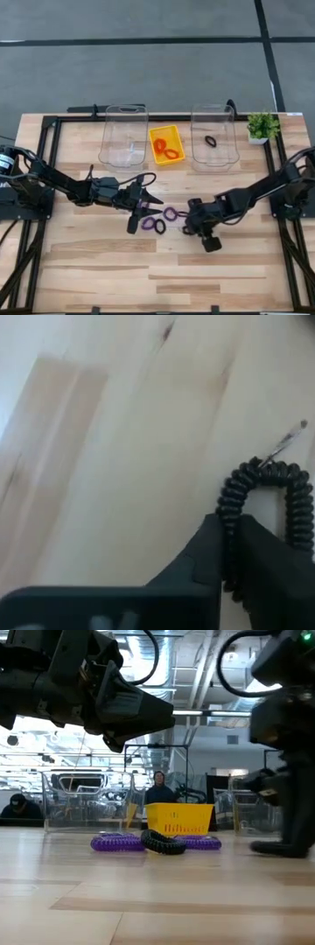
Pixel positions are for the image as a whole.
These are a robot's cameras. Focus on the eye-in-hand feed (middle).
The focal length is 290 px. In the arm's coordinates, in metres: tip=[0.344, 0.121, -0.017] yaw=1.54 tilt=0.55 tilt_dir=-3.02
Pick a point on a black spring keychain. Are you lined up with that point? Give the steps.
Black spring keychain: pixel (268, 497)
Spot straight below the gripper: (229, 526)
Error right in the image ≈ 0.015 m
Error up in the image ≈ 0.011 m
Image right, in the arm's axes = (cos(yaw), sin(yaw)) = (cos(1.54), sin(1.54)) = (0.031, 1.000)
Image up, in the arm's axes = (-sin(yaw), cos(yaw)) = (-1.000, 0.031)
Move = error right × image right + error up × image up = 0.015 × (0.031, 1.000) + 0.011 × (-1.000, 0.031) = (-0.011, 0.015) m
New position = tip + move = (0.344, 0.121) + (-0.011, 0.015) = (0.333, 0.136) m
Distance to move = √((-0.011)² + 0.015²) = 0.019 m
Lined up (within 0.02 m)? 0.019 < 0.02, so yes
